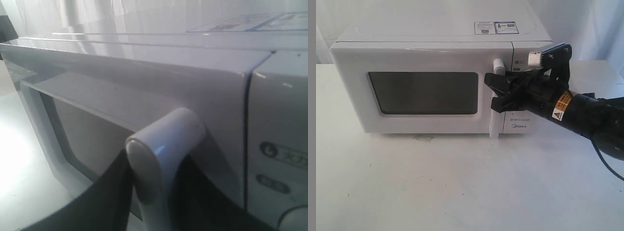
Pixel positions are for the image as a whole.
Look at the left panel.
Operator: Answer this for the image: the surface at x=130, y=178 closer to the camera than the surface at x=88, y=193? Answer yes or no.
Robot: no
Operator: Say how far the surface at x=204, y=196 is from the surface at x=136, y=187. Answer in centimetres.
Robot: 3.5 centimeters
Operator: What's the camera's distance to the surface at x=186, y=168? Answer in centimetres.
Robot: 9.6 centimeters
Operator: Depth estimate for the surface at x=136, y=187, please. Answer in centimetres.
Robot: 10.2 centimeters
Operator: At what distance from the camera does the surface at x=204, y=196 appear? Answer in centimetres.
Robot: 7.7 centimeters
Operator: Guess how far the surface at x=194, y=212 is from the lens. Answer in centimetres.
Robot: 7.3 centimeters
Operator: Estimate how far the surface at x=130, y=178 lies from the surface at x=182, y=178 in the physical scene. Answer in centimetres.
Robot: 2.3 centimeters
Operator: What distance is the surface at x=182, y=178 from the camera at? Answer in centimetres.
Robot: 9.2 centimeters
